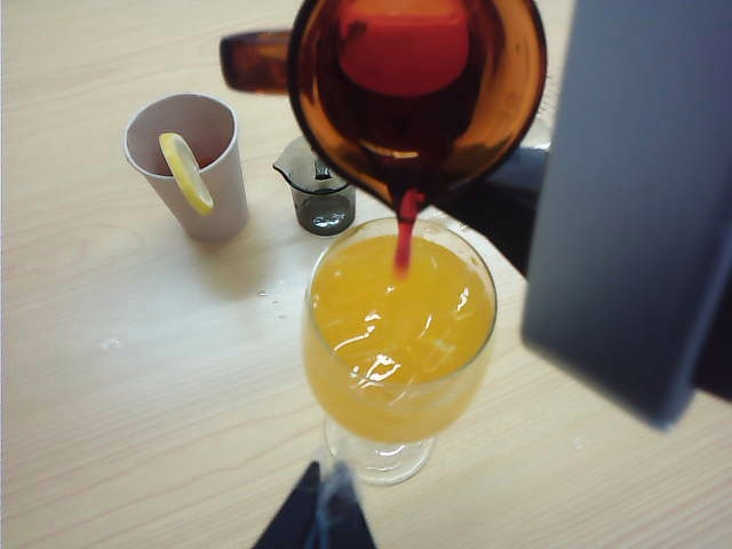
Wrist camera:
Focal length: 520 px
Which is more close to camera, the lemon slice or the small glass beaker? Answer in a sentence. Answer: The lemon slice sits closer.
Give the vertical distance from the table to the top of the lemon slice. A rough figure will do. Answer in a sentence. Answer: Its top is 122 millimeters up.
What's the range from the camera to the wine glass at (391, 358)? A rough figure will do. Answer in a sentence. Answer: That's 163 millimeters.
